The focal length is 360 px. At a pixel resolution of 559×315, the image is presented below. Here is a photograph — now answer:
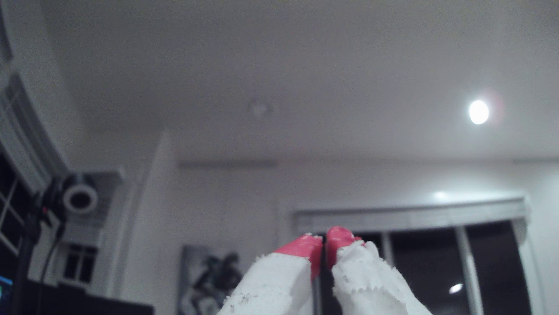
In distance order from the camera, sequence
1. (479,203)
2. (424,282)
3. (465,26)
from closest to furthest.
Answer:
(465,26) → (424,282) → (479,203)

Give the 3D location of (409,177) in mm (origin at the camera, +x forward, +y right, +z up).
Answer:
(2192, 735, -77)

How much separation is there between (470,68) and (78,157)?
2.48 meters

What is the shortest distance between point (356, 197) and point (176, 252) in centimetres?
110.9

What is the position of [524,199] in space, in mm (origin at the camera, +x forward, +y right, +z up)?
(1987, 1597, -241)

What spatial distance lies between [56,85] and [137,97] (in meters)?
0.59

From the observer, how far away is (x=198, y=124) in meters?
2.04

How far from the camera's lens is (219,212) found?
2103 millimetres

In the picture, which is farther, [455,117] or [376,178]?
[376,178]

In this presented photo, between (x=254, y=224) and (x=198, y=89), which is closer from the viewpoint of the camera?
(x=198, y=89)

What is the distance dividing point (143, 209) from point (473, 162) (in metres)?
2.14

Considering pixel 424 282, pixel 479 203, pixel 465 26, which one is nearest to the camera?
pixel 465 26

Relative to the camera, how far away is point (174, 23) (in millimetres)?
1522

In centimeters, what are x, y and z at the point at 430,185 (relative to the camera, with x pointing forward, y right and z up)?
(214.1, 86.8, -12.9)

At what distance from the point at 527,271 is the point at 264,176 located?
6.090 feet

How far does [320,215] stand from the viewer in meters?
2.06

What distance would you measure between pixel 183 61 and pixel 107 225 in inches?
38.26

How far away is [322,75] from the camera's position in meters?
1.76

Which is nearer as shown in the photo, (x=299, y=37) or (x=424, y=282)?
(x=299, y=37)

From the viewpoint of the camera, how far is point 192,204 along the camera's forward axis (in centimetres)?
214.5

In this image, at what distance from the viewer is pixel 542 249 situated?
69.46 inches

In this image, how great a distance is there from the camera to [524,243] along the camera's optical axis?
1.82 m

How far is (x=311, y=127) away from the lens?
6.716ft
